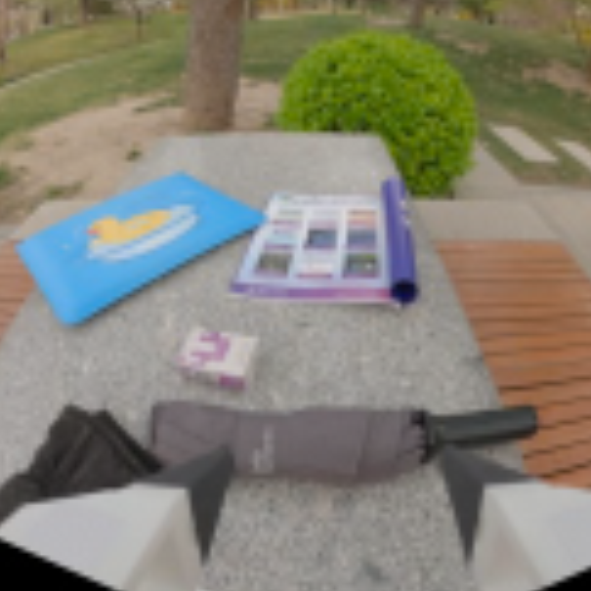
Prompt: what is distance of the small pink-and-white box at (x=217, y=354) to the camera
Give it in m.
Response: Around 0.420 m.

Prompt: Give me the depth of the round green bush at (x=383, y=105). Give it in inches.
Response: 67.1 in or so.

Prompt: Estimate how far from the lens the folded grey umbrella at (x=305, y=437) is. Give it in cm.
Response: It's 32.0 cm away.

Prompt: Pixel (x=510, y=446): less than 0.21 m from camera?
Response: No.

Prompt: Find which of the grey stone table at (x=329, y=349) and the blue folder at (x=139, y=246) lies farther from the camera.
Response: My answer is the blue folder.

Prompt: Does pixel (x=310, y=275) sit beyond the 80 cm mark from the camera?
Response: No.

